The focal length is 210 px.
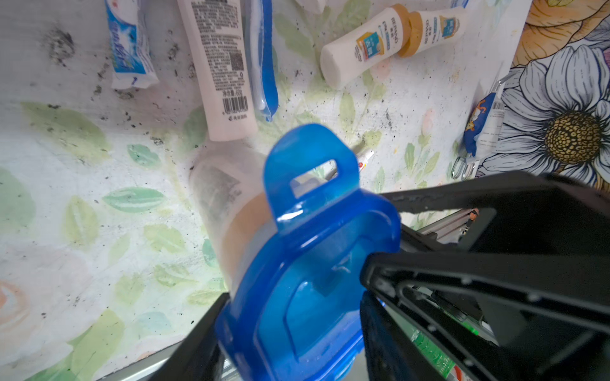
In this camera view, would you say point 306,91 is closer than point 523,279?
No

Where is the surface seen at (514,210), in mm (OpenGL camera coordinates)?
(101, -11, -99)

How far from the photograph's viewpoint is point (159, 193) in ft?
0.555

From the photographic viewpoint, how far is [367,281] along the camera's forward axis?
8.7cm

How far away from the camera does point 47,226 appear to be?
0.139 meters

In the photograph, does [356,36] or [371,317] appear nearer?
[371,317]

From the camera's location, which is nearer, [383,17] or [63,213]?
[63,213]

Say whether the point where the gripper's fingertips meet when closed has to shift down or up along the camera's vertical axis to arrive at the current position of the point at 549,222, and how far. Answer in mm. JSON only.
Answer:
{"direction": "up", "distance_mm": 35}

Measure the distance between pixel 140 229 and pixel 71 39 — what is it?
121 millimetres

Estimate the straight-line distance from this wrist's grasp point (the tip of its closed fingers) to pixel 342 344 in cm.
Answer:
2.9

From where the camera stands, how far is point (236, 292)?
66mm

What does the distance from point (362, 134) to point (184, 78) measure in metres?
0.208

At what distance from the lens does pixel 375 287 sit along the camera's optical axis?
0.087 m

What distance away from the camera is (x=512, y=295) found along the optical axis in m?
0.067

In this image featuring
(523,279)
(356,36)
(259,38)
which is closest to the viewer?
(523,279)

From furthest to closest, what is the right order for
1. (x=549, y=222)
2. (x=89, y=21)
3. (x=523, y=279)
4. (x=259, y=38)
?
(x=259, y=38)
(x=89, y=21)
(x=549, y=222)
(x=523, y=279)

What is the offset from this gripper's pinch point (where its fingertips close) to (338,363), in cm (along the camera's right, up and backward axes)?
(1.8, -2.8, -0.4)

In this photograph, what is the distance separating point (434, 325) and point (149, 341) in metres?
0.240

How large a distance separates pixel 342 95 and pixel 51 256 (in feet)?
0.907

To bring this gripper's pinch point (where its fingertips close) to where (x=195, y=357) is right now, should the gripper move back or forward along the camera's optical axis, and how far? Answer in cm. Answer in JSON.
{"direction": "back", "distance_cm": 3.5}

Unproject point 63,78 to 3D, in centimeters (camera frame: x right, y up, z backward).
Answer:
(-13.8, 5.8, -12.5)

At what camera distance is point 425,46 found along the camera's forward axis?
0.265 metres

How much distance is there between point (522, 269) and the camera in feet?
0.212

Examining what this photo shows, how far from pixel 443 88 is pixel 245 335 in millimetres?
436

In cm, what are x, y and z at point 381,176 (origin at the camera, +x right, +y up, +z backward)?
(12.8, 1.2, -33.0)

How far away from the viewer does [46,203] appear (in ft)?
0.445

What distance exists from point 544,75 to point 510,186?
25.66 inches
